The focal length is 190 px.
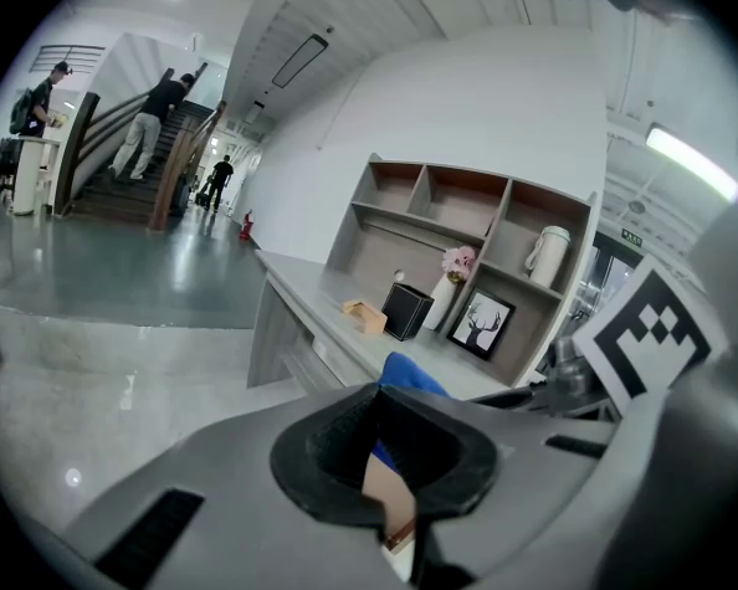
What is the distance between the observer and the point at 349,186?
1.123 m

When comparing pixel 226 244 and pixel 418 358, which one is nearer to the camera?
pixel 418 358

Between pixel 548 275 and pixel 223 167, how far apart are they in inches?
196.72

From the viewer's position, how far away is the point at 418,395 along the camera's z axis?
0.293 ft

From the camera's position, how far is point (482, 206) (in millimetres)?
585

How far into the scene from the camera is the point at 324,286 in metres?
0.603

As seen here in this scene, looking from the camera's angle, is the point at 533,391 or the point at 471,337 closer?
the point at 533,391

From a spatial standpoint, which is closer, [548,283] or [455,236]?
[548,283]

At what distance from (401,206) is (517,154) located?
534 mm

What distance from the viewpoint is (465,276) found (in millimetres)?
540

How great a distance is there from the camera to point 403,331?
1.418 ft

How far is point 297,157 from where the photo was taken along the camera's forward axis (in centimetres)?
176.2

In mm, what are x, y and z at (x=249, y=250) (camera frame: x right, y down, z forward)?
(-1566, -580, 2181)

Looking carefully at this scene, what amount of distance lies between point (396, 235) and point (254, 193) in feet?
10.703

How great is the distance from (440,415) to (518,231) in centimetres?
70.0

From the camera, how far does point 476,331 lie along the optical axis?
56.2 cm

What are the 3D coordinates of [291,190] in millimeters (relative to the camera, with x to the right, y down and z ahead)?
(-809, -1080, 1717)

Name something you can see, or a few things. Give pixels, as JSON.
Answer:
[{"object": "white jug", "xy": [548, 256]}]
